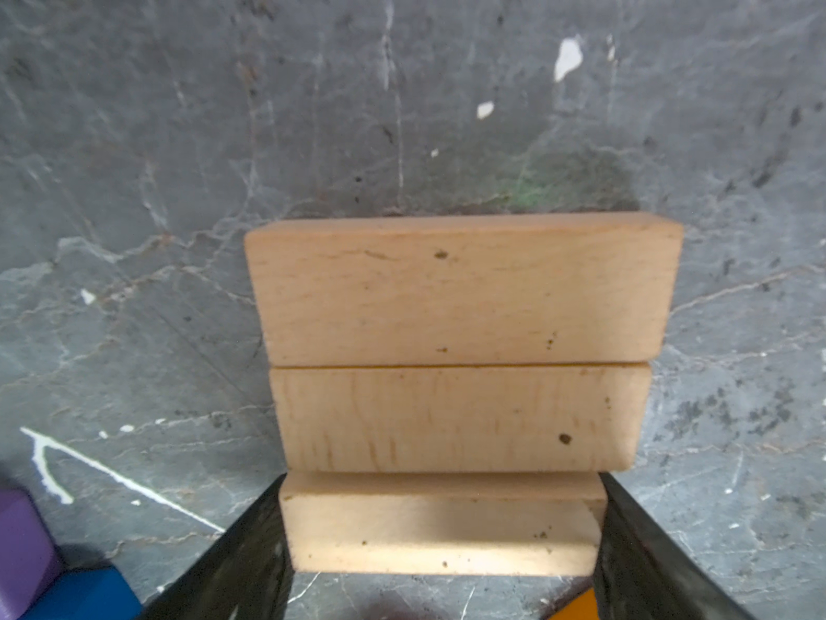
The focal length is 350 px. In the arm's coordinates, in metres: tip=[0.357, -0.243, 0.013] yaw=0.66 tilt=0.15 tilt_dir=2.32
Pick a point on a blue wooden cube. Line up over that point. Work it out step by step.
Blue wooden cube: pixel (88, 599)
Where the gripper would land: (441, 501)
Gap right in the picture ≈ -0.103 m
Gap up in the picture ≈ -0.033 m
Picture right, in the arm's axes = (cos(yaw), sin(yaw)) = (cos(0.66), sin(0.66)) = (0.790, 0.613)
Picture up, in the arm's axes = (-sin(yaw), cos(yaw)) = (-0.613, 0.790)
Move = gap right · picture right + gap up · picture up = -0.103 · (0.790, 0.613) + (-0.033) · (-0.613, 0.790) = (-0.061, -0.089) m
New position = tip + move = (0.357, -0.243) + (-0.061, -0.089) = (0.296, -0.332) m
Distance to move = √((-0.061)² + (-0.089)²) = 0.108 m
Lined up before the move (within 0.02 m)? 0.108 ≥ 0.02, so no
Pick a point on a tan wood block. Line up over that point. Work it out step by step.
Tan wood block: pixel (551, 288)
Where the gripper would land: (441, 501)
Gap right in the picture ≈ 0.020 m
Gap up in the picture ≈ 0.059 m
Picture right, in the arm's axes = (cos(yaw), sin(yaw)) = (cos(0.66), sin(0.66)) = (0.790, 0.613)
Picture up, in the arm's axes = (-sin(yaw), cos(yaw)) = (-0.613, 0.790)
Move = gap right · picture right + gap up · picture up = 0.020 · (0.790, 0.613) + 0.059 · (-0.613, 0.790) = (-0.020, 0.059) m
New position = tip + move = (0.357, -0.243) + (-0.020, 0.059) = (0.337, -0.184) m
Distance to move = √((-0.020)² + 0.059²) = 0.062 m
Lined up before the move (within 0.02 m)? 0.062 ≥ 0.02, so no
